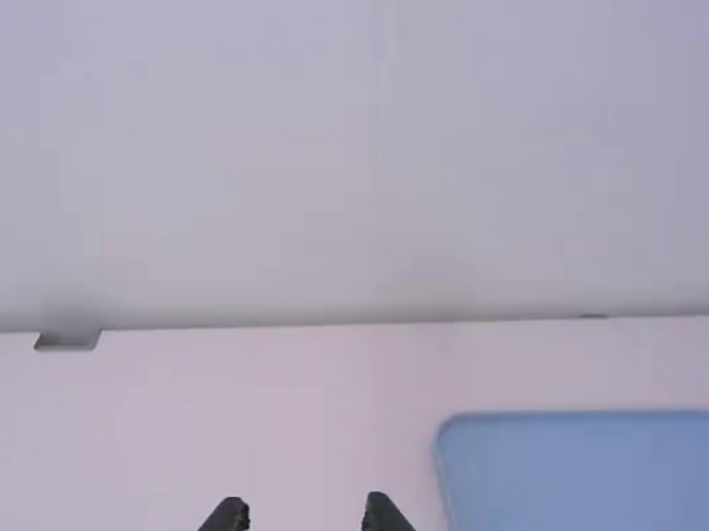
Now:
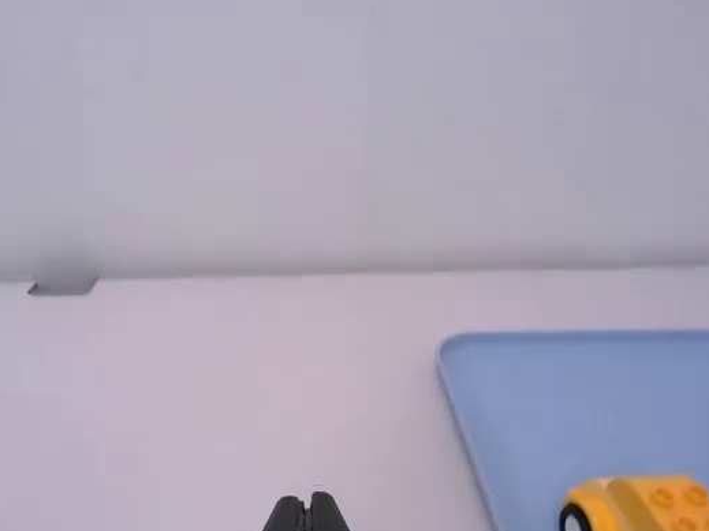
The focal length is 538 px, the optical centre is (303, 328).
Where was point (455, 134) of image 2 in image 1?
[462, 198]
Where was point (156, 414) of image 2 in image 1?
[168, 507]
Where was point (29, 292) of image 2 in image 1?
[34, 346]
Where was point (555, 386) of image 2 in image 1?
[546, 478]
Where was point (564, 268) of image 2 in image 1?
[566, 317]
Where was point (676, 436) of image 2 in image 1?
out of view
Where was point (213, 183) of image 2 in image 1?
[217, 242]
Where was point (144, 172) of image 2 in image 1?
[147, 232]
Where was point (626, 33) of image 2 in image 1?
[641, 104]
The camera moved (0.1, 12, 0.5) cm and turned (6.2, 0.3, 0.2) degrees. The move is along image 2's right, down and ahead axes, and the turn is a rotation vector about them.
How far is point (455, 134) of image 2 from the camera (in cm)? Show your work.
Same point in image 1: (462, 198)
Lens distortion: small
With the camera's turn undone = (462, 198) rotated by (-6.2, -0.3, -0.2) degrees = (455, 258)
Parallax in y = 258 − 134 = 124 px
Pixels from centre = 258 − 328 = -70 px
Depth = (focal length × move down − pixels from centre × move ahead) / parallax = (538 × 12 − (-70) × 0.5) / 124 = (6456 − (-35)) / 124 = 6491 / 124 = 52.3 cm
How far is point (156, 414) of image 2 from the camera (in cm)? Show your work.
Same point in image 1: (168, 507)
Lens distortion: small
With the camera's turn undone = (168, 507) rotated by (-6.2, -0.3, -0.2) degrees = (160, 575)
Parallax in y = 575 − 414 = 161 px
Pixels from centre = 575 − 328 = 247 px
Depth = (focal length × move down − pixels from centre × move ahead) / parallax = (538 × 12 − 247 × 0.5) / 161 = (6456 − 123.5) / 161 = 6332.5 / 161 = 39.3 cm
